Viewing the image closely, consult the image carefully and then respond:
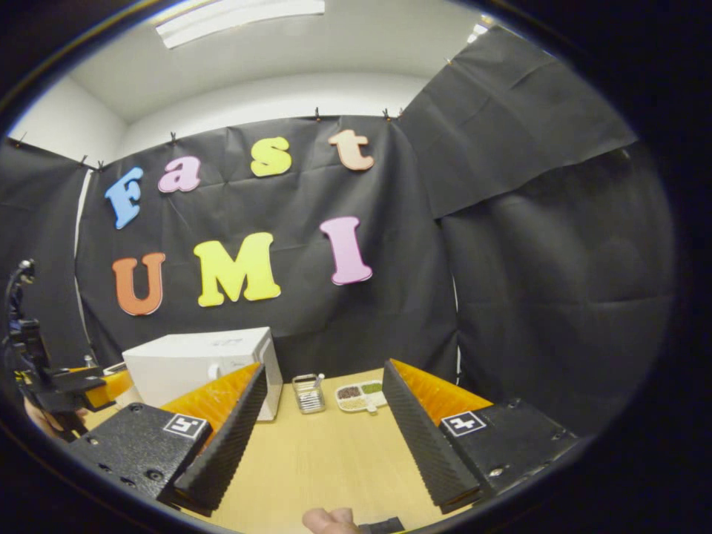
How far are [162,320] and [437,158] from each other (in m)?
1.466

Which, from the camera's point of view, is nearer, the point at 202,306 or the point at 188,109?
the point at 202,306

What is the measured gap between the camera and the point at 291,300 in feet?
2.921

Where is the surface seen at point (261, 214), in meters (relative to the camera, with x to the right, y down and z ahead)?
(-0.381, -0.248, 0.901)

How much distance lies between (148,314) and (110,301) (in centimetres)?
27.1

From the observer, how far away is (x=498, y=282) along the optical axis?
2.542ft

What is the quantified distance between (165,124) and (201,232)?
3.389 ft

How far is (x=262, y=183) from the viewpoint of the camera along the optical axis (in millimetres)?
907

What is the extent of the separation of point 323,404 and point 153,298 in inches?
33.76

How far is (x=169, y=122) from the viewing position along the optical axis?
877mm

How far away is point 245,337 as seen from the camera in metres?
0.660

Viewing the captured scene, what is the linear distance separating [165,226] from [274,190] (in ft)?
1.757

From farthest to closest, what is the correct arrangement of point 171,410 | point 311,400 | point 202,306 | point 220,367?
point 202,306 > point 311,400 > point 220,367 > point 171,410

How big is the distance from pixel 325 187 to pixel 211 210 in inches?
19.89

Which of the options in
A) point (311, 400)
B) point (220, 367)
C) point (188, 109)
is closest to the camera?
point (220, 367)

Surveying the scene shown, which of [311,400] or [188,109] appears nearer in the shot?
[311,400]

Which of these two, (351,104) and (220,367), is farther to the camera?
(351,104)

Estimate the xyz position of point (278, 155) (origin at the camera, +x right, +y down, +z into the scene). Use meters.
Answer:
(-0.332, -0.587, 0.942)

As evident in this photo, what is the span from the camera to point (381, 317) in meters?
0.970

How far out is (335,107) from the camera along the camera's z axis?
1132 millimetres

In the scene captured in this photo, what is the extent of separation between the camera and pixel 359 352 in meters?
0.939

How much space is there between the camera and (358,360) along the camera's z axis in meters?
0.937

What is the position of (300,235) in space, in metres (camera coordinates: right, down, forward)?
(-0.221, -0.144, 0.926)
